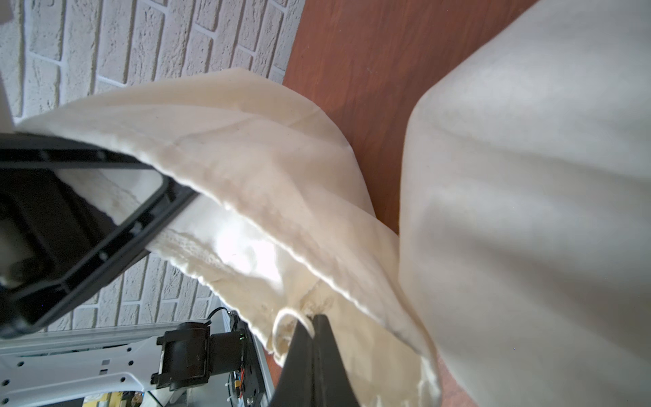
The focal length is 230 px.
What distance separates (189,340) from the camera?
0.386m

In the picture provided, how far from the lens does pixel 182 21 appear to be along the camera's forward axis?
47.8 cm

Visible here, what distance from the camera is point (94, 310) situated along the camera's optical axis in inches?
23.63

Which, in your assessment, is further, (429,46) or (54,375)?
(54,375)

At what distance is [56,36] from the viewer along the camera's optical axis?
1.327 ft

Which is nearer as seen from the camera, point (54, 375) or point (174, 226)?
point (174, 226)

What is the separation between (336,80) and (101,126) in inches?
12.70

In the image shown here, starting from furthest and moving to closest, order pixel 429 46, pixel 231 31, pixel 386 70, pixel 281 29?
pixel 281 29 > pixel 231 31 > pixel 386 70 > pixel 429 46

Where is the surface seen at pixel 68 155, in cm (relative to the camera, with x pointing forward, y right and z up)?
(8.2, -8.8, 1.5)

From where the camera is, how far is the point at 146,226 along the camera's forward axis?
0.287 ft

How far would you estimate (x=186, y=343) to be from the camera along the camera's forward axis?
0.382 m

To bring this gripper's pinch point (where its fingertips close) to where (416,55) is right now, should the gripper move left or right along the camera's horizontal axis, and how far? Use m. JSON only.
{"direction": "right", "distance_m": 0.102}

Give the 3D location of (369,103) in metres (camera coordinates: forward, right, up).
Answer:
(0.276, 0.066, 0.109)

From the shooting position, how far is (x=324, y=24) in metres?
0.409

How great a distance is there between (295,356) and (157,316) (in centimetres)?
81.9

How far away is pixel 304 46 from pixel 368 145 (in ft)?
1.034

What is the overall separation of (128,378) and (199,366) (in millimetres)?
94

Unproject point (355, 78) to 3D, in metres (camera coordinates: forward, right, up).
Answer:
(0.307, 0.056, 0.152)

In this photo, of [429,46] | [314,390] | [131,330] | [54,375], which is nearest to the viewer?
[314,390]

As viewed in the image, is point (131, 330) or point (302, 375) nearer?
point (302, 375)

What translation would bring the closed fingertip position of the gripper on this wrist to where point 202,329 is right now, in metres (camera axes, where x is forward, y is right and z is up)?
(0.316, -0.201, -0.167)

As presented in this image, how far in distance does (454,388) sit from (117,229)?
0.688 feet

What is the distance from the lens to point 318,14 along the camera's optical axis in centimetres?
43.6

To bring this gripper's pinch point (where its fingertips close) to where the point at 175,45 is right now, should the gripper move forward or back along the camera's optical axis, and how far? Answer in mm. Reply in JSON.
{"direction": "forward", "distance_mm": 390}

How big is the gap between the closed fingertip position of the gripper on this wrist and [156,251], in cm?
7.4

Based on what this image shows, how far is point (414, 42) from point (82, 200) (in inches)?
11.26

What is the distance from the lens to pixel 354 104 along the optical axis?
30.0 cm
